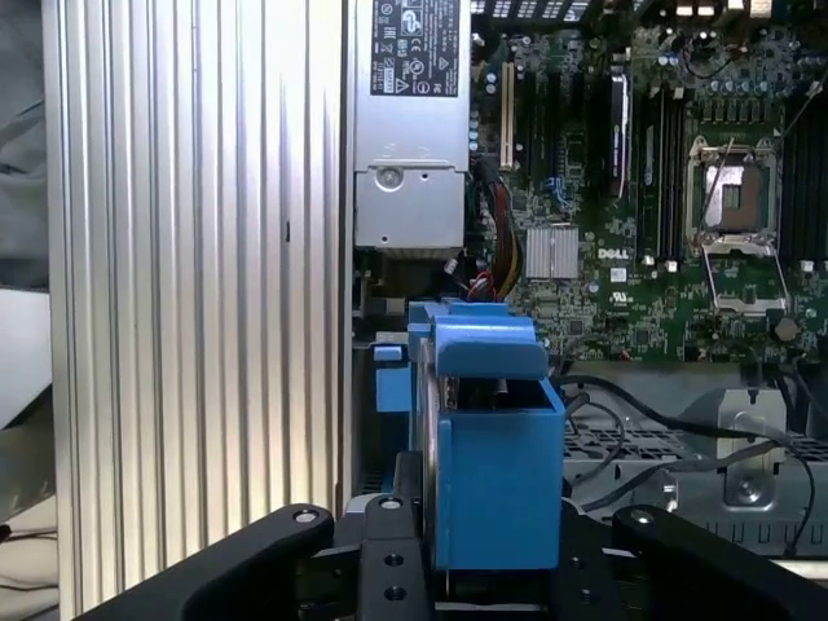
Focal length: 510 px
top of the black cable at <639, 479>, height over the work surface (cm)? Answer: 15.0
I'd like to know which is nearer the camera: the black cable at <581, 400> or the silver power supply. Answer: silver power supply
